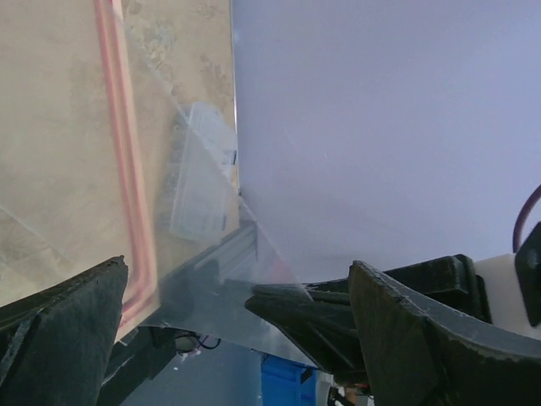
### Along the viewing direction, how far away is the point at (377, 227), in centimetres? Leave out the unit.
76.2

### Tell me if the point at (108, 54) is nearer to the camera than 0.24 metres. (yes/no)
No.

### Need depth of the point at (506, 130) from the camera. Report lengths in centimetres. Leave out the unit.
64.4

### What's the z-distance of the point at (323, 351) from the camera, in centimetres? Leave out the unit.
23.0

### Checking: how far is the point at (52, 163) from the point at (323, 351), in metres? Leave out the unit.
0.312

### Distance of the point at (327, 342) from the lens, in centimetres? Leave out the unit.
22.5

